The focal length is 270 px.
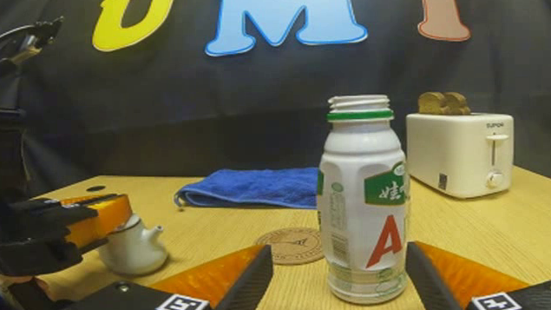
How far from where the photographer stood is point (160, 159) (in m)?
0.668

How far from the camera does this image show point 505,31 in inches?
15.81

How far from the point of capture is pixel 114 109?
648mm

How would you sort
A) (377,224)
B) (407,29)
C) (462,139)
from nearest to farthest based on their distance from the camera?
(377,224), (462,139), (407,29)

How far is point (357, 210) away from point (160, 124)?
0.621m

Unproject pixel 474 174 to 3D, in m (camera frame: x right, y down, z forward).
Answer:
(0.297, 0.033, 0.311)

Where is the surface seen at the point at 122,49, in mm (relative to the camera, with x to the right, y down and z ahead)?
(-474, -350, 597)

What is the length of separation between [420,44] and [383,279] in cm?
56.6

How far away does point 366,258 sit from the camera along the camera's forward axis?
0.150m

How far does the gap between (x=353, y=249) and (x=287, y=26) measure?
0.539 meters

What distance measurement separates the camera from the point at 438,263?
0.097m

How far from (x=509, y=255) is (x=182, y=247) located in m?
0.369

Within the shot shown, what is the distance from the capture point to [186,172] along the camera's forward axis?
66.0 centimetres

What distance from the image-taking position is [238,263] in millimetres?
120

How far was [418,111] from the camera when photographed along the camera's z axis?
1.699 ft

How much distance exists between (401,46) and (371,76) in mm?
113

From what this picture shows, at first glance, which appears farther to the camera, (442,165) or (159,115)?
(159,115)

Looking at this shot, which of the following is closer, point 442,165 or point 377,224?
point 377,224

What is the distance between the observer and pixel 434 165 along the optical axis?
38.5cm

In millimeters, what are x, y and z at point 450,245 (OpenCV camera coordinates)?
(180, 109, 214)

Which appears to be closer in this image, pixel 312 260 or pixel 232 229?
pixel 312 260

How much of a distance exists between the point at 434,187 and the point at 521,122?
0.373 meters

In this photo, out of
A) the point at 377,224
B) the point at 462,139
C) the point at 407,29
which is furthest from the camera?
the point at 407,29
